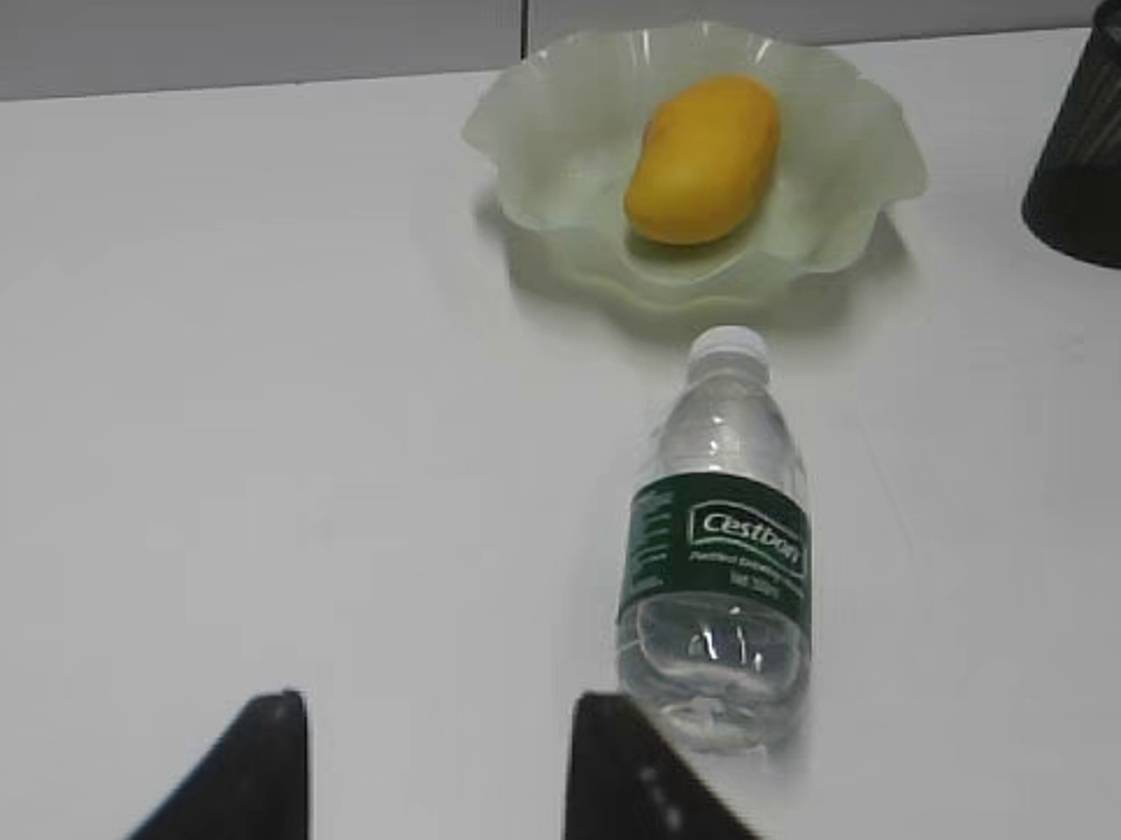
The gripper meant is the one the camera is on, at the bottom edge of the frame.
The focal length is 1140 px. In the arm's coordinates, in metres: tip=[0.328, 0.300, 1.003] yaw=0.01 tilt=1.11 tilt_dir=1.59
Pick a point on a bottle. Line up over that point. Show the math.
Bottle: at (717, 587)
Spot straight below the gripper: below the picture
Error right in the picture: about 0.090 m
Error up in the picture: about 0.155 m
Picture right, in the arm's axes = (cos(yaw), sin(yaw)) = (cos(0.01), sin(0.01)) = (1.000, 0.010)
Picture up, in the arm's axes = (-sin(yaw), cos(yaw)) = (-0.010, 1.000)
Move = error right * picture right + error up * picture up = 0.090 * (1.000, 0.010) + 0.155 * (-0.010, 1.000) = (0.088, 0.156) m
Goal = tip + move = (0.328, 0.300) + (0.088, 0.156) = (0.416, 0.456) m
Distance to move = sqrt(0.088^2 + 0.156^2) = 0.179 m
Lined up already (within 0.02 m)? 0.179 >= 0.02, so no
